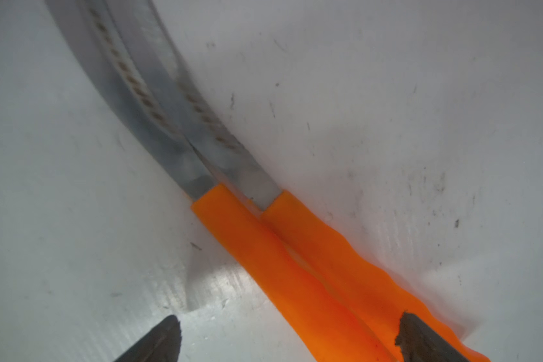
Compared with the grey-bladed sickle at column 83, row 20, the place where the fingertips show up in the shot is lower.
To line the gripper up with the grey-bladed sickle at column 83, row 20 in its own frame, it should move 6.2 cm to the left and 10.4 cm up.
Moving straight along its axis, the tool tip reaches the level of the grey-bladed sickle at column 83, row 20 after 2.1 cm.
